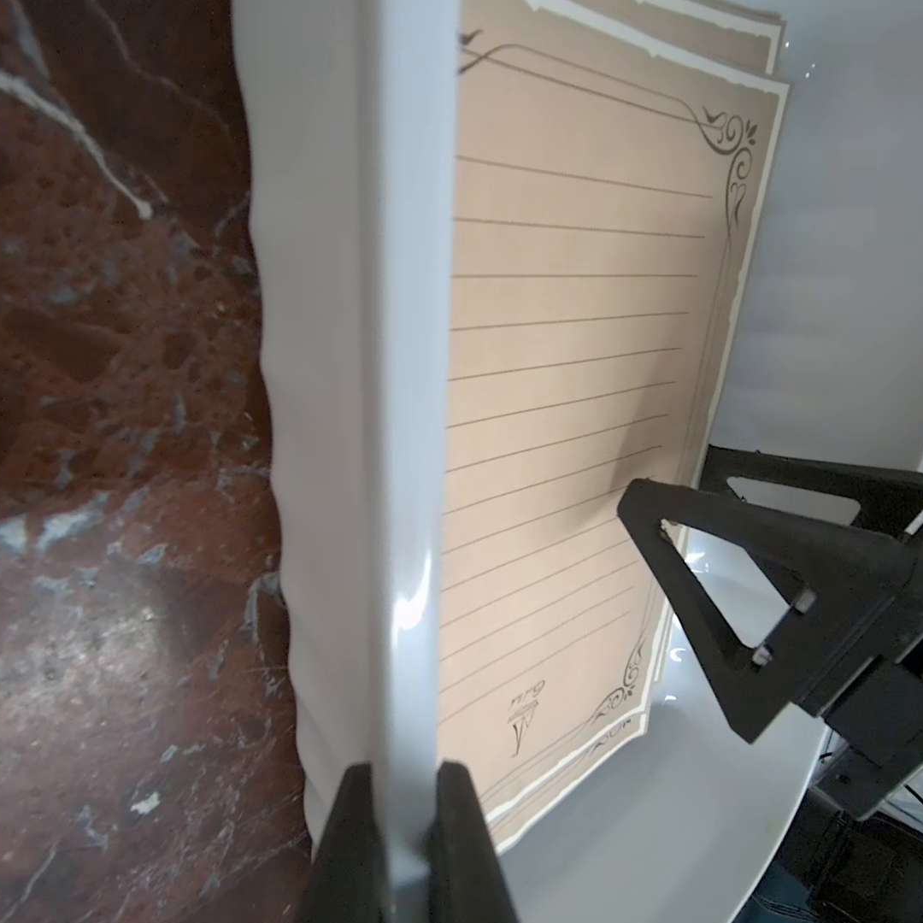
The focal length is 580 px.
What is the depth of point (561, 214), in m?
0.153
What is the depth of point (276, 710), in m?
0.152
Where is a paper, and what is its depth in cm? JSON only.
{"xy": [614, 134], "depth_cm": 15.6}
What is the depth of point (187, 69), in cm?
9.8
